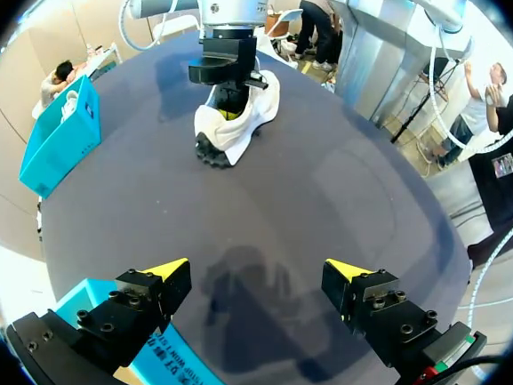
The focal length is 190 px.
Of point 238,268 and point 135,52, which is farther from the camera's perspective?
point 135,52

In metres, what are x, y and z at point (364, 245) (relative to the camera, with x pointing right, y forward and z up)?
(0.198, 0.294, -0.098)

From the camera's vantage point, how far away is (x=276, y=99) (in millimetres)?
376

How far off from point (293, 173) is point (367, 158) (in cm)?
19.3

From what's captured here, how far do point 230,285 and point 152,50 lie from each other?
109.8 centimetres

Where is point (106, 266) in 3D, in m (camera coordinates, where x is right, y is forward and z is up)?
(-0.292, 0.257, -0.144)

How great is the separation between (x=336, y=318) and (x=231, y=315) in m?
0.172

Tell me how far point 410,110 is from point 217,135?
216.8 centimetres

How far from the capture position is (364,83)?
583 mm

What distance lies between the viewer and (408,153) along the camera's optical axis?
1404mm

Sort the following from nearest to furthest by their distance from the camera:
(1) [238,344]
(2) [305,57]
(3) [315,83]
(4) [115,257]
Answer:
(1) [238,344], (4) [115,257], (3) [315,83], (2) [305,57]

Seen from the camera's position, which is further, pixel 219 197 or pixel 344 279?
pixel 219 197

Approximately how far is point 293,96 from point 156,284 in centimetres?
50.9

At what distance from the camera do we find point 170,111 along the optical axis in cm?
42.5

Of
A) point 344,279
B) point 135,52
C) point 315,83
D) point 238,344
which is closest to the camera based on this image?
point 344,279

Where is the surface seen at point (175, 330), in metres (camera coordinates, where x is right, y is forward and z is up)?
(-0.131, 0.224, -0.224)

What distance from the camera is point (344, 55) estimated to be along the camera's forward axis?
2.059 feet

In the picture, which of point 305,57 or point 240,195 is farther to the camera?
point 305,57

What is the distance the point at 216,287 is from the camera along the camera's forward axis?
0.262 metres

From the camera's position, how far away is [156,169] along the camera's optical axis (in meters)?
0.349

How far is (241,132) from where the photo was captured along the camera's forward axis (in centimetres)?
32.5

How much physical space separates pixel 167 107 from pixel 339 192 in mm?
473

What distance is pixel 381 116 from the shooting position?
2.320ft
